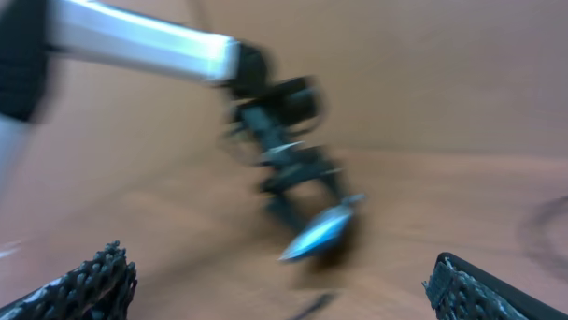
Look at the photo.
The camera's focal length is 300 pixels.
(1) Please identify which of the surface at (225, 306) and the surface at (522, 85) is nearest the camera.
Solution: the surface at (225, 306)
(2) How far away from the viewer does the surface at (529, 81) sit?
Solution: ~43.5 cm
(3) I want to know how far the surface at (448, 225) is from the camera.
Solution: ~40.1 cm
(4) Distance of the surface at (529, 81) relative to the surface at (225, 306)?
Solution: ~52.3 cm
